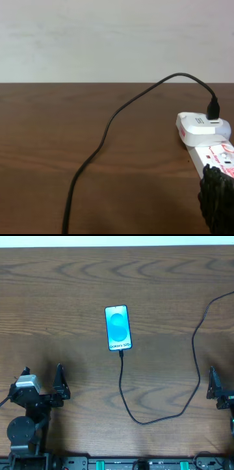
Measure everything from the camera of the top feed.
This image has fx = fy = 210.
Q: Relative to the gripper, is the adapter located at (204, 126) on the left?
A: no
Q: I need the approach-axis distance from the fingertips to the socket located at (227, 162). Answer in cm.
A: 16.5 centimeters
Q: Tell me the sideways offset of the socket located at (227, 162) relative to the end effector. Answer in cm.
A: 18.6 centimeters to the right
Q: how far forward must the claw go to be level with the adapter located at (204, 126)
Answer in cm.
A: 20.6 centimeters
